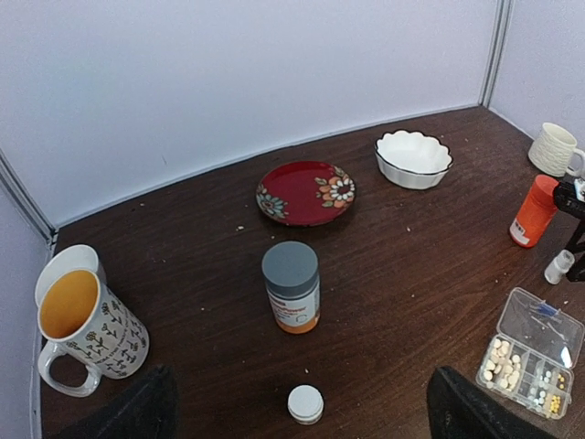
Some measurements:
<question>Compute the depth of pixel 520,371 in camera coordinates. In centimetres, please.</question>
<answer>27.1 centimetres, roughly.</answer>
<question>Compute the depth of pixel 110,159 in camera coordinates. In centimetres, please.</question>
<answer>49.6 centimetres, roughly.</answer>
<question>Compute the depth of pixel 501,98 in camera coordinates. In centimetres, please.</question>
<answer>72.1 centimetres, roughly.</answer>
<question>Compute the depth of pixel 501,82 in camera coordinates. In centimetres, please.</question>
<answer>69.6 centimetres, roughly.</answer>
<question>Compute the depth of pixel 496,156 in camera coordinates. In centimetres, please.</question>
<answer>56.0 centimetres, roughly.</answer>
<question>Compute the depth of pixel 344,368 in camera coordinates. In centimetres, please.</question>
<answer>31.1 centimetres, roughly.</answer>
